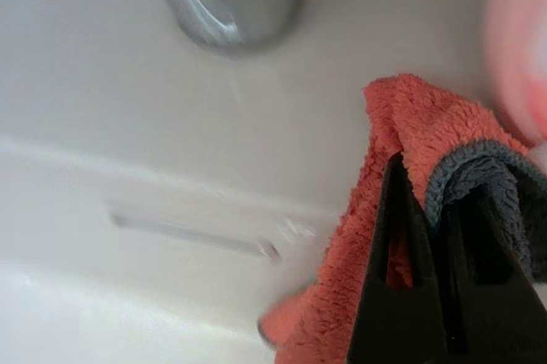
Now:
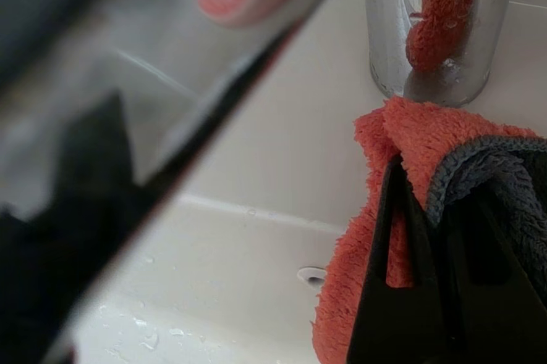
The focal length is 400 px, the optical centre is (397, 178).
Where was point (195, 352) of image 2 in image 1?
[37, 288]
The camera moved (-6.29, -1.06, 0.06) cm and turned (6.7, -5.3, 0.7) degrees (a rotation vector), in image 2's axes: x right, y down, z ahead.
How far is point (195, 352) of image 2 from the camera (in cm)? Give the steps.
Same point in image 1: (37, 288)
Lens distortion: small
With the camera's turn undone = (37, 288) rotated by (-6.7, 5.3, -0.7) degrees = (88, 334)
Shift in x = 88 − 195 = -107 px
Pixels from centre = 88 − 397 = -309 px
Depth = (focal length × move right − pixels from centre × move ahead) ÷ shift = (400 × (-6.29) − (-309) × 0.06) ÷ (-107) = (-2516 − (-18.54)) ÷ (-107) = -2497.46 ÷ (-107) = 23.3 cm
